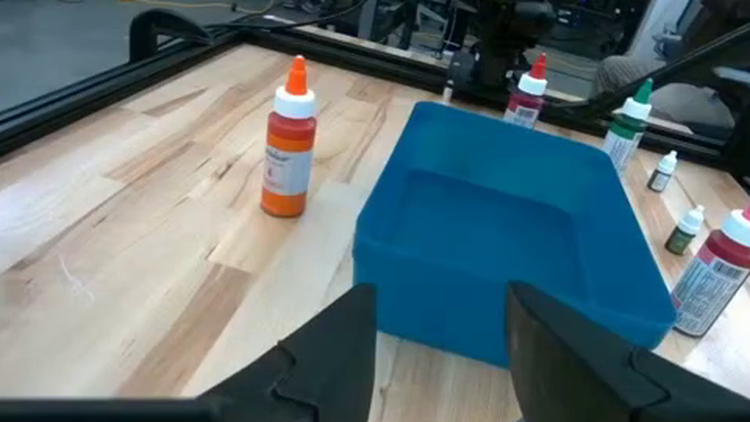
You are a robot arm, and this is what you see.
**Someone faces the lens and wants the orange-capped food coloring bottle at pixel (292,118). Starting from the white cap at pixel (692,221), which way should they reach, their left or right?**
right

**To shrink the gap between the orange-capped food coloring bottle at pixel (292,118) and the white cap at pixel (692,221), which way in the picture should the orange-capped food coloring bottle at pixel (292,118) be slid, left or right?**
right

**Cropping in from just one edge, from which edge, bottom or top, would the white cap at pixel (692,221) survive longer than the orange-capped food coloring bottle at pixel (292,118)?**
top

